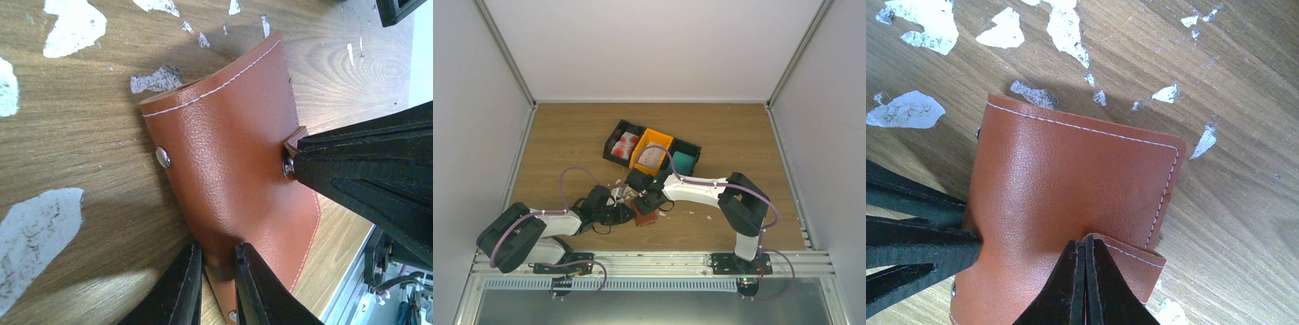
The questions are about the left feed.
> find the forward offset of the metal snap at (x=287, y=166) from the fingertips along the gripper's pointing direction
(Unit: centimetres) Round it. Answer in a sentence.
The approach-axis offset between the TCP and the metal snap at (x=287, y=166) is 3 centimetres.
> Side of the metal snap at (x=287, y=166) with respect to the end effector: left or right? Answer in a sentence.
Measured against the claw, the metal snap at (x=287, y=166) lies right.
